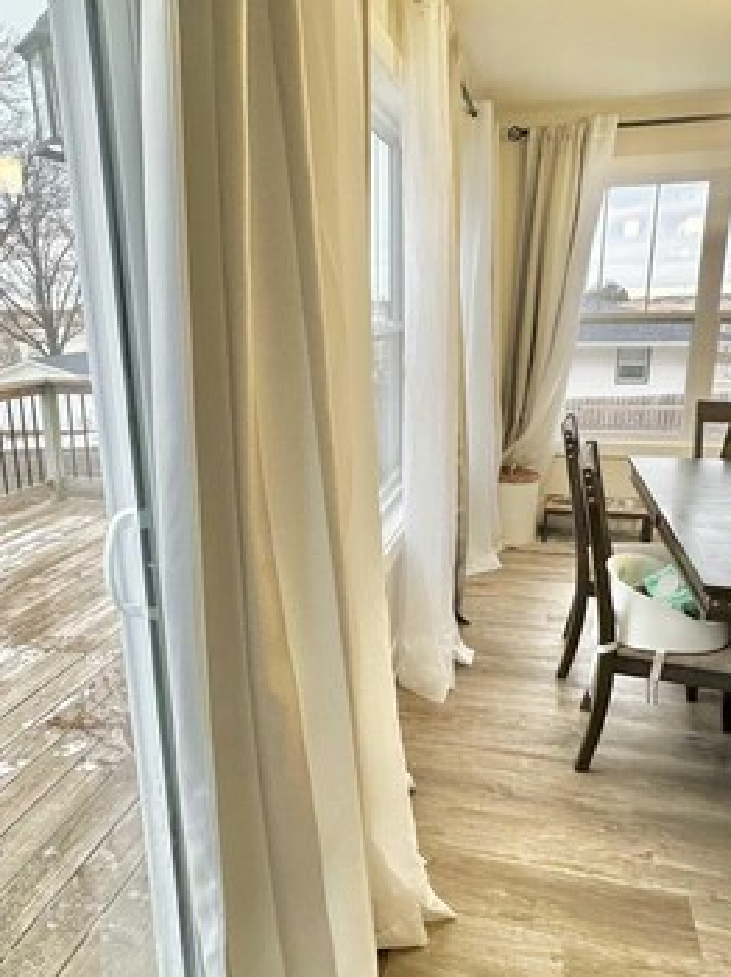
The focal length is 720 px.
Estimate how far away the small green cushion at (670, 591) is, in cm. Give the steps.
Edge pixels: (640, 585), (701, 614)
True size ≈ 21.5 cm
Size in the image = √((701 − 640)² + (614 − 585)²) = 68 px
Depth = focal length × true size ÷ size in the image = 720 × 21.5 ÷ 68 = 227.6 cm
